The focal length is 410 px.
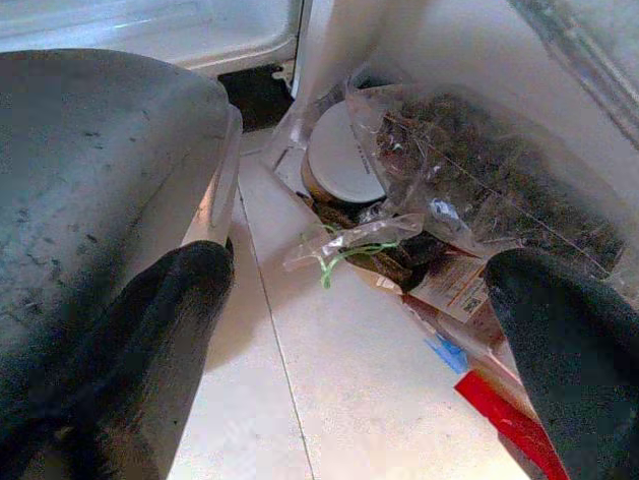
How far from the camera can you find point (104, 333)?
6.4 cm

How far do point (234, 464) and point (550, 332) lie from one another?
537 mm

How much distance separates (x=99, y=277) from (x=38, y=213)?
0.02 metres

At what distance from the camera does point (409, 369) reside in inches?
21.09

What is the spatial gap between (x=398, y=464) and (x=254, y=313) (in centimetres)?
27.1

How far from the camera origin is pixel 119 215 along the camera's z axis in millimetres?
93

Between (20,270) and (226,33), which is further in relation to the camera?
(226,33)

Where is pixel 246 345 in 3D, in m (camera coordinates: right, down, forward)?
(-0.092, 0.132, 0.519)

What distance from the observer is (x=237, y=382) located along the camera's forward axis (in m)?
0.52

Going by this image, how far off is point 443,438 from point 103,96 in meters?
0.57

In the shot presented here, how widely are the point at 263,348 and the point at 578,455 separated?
1.556 feet

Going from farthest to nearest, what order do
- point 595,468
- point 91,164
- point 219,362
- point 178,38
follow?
1. point 219,362
2. point 178,38
3. point 91,164
4. point 595,468

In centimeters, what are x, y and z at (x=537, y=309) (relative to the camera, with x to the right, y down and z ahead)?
(4.4, 1.4, 8.3)

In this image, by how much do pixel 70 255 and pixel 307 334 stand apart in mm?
462

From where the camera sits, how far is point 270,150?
0.51 m

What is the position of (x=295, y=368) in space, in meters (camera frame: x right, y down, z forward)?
(-0.031, 0.163, 0.525)

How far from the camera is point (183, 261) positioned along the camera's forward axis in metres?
0.08

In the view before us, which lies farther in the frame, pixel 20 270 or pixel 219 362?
pixel 219 362

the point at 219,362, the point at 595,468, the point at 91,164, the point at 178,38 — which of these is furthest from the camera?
the point at 219,362

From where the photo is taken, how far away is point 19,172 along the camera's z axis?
0.08m

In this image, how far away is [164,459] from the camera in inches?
2.76

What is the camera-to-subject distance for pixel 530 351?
8.7 cm
